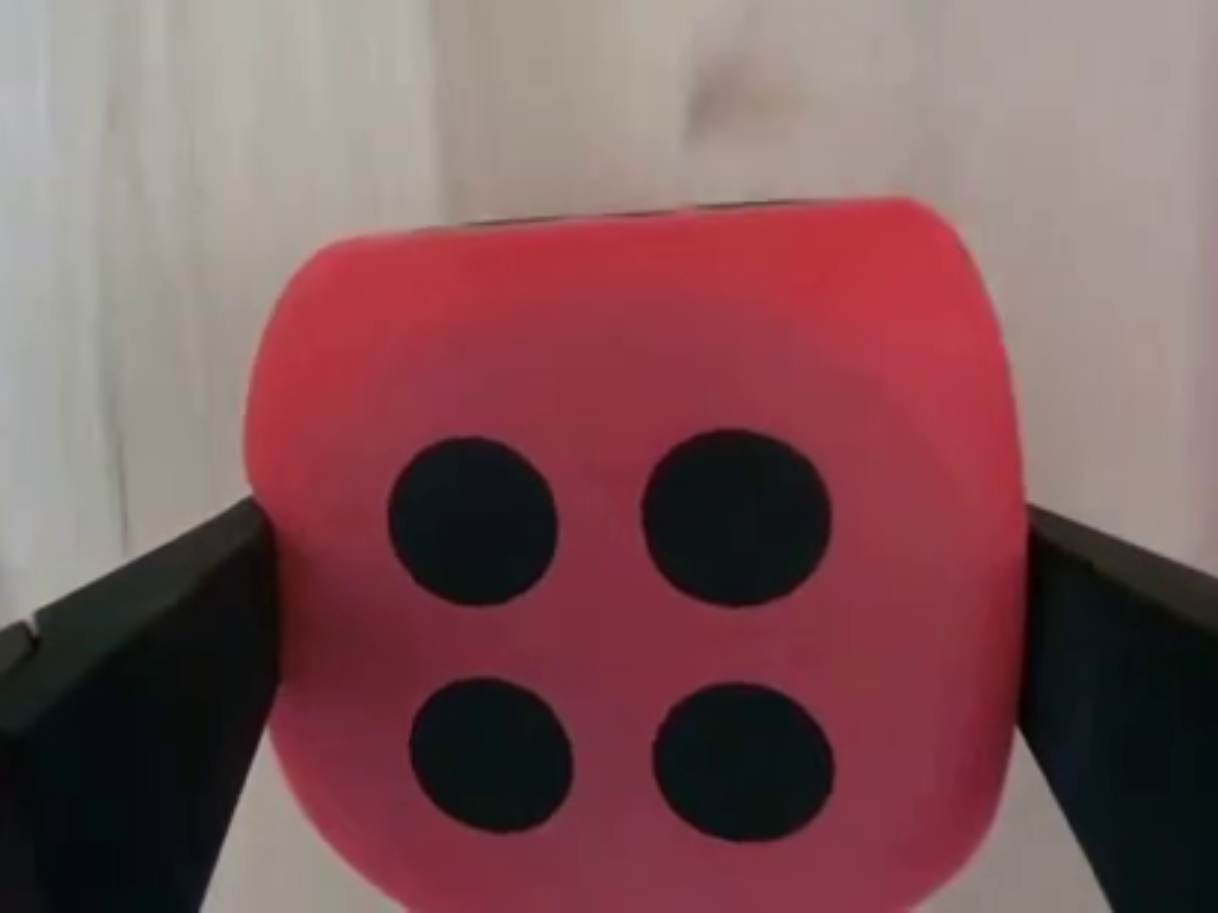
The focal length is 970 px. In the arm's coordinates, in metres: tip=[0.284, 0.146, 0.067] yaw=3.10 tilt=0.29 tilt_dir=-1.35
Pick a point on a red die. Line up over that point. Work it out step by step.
Red die: at (647, 588)
Going straight down, the gripper lands at: (642, 538)
Error right in the image ≈ 0.000 m
Error up in the image ≈ -0.001 m
Image right, in the arm's axes = (cos(yaw), sin(yaw)) = (cos(3.10), sin(3.10)) = (-0.999, 0.042)
Image up, in the arm's axes = (-sin(yaw), cos(yaw)) = (-0.042, -0.999)
Move = error right · image right + error up · image up = 0.000 · (-0.999, 0.042) + (-0.001) · (-0.042, -0.999) = (0.000, 0.001) m
Goal = tip + move = (0.284, 0.146) + (0.000, 0.001) = (0.284, 0.147) m
Length of the move = √(0.000² + 0.001²) = 0.001 m
Lined up already (within 0.02 m)? 0.001 < 0.02, so yes
